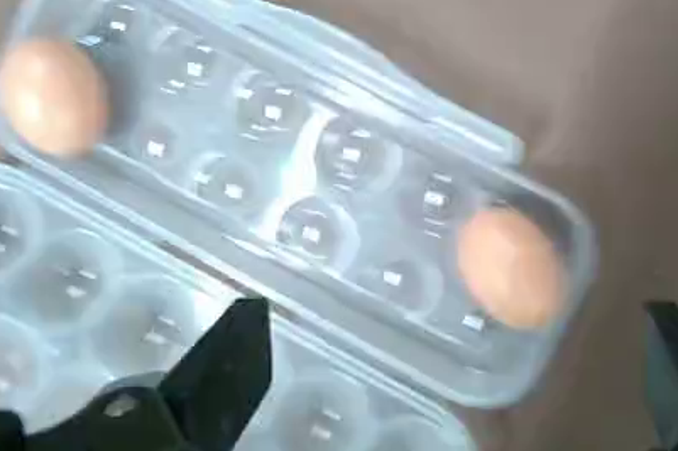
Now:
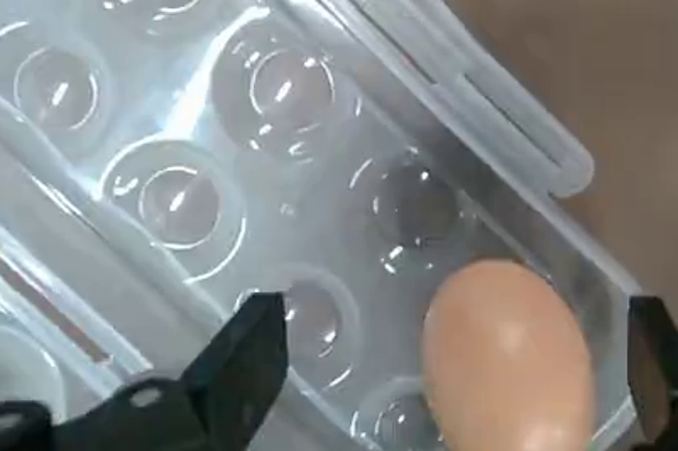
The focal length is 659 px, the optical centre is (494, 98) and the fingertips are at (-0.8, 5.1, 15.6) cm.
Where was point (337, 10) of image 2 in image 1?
[369, 103]
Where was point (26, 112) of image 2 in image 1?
[218, 204]
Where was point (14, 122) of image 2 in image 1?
[214, 211]
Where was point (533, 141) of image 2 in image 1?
[485, 138]
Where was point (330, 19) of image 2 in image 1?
[367, 109]
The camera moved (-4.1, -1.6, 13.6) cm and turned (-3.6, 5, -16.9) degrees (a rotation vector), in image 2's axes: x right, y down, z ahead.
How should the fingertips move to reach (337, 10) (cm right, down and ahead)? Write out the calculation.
Same point in image 1: (369, 103)
Lens distortion: small
Without the rotation = (369, 103) rotated by (3.6, -5, 16.9) degrees = (319, 16)
Disparity in x = 319 - 337 = -18 px
Pixels from centre = 319 - 494 = -175 px
Depth = (focal length * move right - pixels from centre * move ahead) / disparity = (659 * (-4.1) - (-175) * 13.6) / (-18) = (-2701.9 - (-2380)) / (-18) = -321.9 / (-18) = 17.9 cm
Right of the camera = (x - centre x) * depth / focal length = (337 - 494) * 17.9 / 659 = -4.3 cm
Down from the camera = (y - centre y) * depth / focal length = (10 - 98) * 17.9 / 659 = -2.4 cm
From the fingertips = (right, down, depth) - fingertips = (-4.3, -2.4, 17.9) - (-0.8, 5.1, 15.6) = (-3.5, -7.5, 2.3) cm
Is that point where the fingertips would close? no
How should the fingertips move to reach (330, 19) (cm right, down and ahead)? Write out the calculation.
Same point in image 1: (367, 109)
Lens distortion: small
Without the rotation = (367, 109) rotated by (3.6, -5, 16.9) degrees = (315, 21)
Disparity in x = 315 - 330 = -15 px
Pixels from centre = 315 - 494 = -179 px
Depth = (focal length * move right - pixels from centre * move ahead) / disparity = (659 * (-4.1) - (-179) * 13.6) / (-15) = (-2701.9 - (-2434.4)) / (-15) = -267.5 / (-15) = 17.8 cm
Right of the camera = (x - centre x) * depth / focal length = (330 - 494) * 17.8 / 659 = -4.4 cm
Down from the camera = (y - centre y) * depth / focal length = (19 - 98) * 17.8 / 659 = -2.1 cm
From the fingertips = (right, down, depth) - fingertips = (-4.4, -2.1, 17.8) - (-0.8, 5.1, 15.6) = (-3.6, -7.2, 2.2) cm
Is that point where the fingertips would close? no
